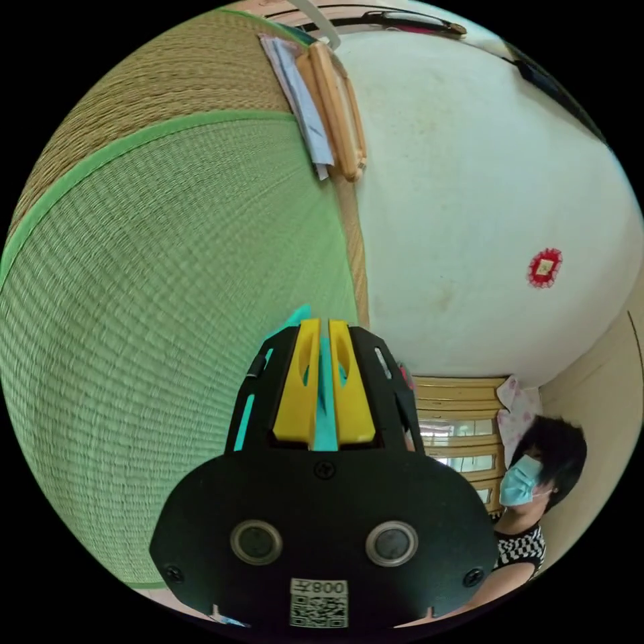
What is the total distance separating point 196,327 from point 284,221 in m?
0.145

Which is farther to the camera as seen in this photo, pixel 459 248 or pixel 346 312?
pixel 459 248

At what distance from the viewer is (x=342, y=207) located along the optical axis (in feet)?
1.287

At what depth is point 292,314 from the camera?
22.1 cm

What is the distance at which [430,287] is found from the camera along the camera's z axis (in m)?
1.041

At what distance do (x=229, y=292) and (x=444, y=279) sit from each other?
46.09 inches

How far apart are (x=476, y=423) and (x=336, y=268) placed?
2.150m

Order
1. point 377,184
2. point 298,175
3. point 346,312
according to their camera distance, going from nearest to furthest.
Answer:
point 298,175 → point 346,312 → point 377,184

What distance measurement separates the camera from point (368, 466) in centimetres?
4.7

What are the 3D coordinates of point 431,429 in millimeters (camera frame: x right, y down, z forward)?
(1047, 1008, 1548)

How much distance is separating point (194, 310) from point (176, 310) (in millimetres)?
12

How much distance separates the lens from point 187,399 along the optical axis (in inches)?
3.60

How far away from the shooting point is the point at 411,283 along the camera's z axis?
3.495ft

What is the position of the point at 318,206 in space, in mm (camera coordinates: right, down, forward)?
(-12, -191, 263)

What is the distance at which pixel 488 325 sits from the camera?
3.647 ft

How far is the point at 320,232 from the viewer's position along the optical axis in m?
0.283

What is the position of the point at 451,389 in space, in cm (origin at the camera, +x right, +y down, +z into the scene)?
(135.1, 65.6, 169.7)

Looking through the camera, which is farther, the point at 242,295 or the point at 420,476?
the point at 242,295

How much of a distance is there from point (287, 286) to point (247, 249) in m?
0.073

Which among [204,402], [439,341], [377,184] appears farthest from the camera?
[439,341]

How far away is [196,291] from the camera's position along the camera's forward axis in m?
0.097

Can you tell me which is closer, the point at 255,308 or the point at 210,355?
the point at 210,355

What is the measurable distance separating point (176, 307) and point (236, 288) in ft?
0.170
